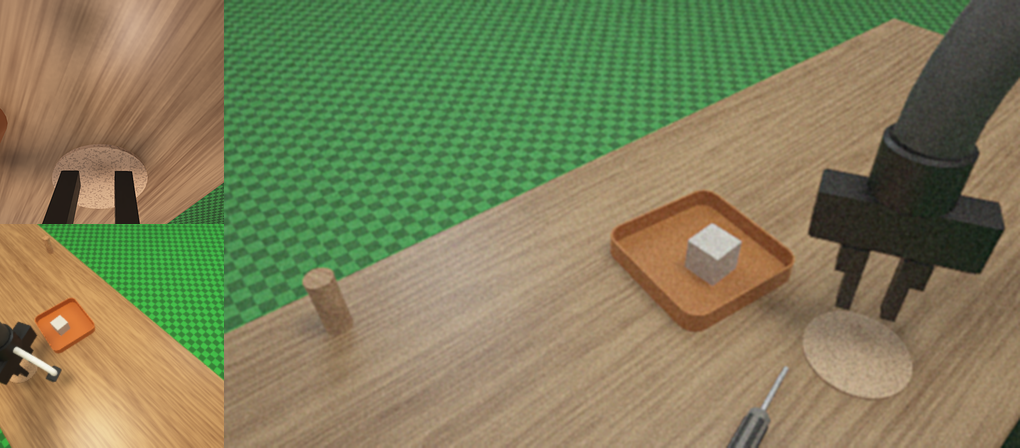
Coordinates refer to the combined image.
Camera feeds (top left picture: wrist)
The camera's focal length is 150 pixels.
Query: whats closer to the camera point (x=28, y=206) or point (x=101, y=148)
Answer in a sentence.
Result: Point (x=101, y=148) is nearer.
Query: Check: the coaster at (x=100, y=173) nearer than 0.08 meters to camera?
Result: no
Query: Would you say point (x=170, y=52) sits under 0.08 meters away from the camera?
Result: no
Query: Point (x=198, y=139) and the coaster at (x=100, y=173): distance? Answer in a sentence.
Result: They're about 0.098 meters apart.
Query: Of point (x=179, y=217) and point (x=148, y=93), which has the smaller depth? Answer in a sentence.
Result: I'd say point (x=148, y=93).
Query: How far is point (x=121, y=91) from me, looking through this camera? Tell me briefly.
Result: Roughly 0.110 meters from the viewpoint.
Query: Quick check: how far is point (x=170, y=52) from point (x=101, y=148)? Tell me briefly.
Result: Around 0.093 meters, point to point.
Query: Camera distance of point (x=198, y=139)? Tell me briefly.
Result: 0.136 meters, roughly.
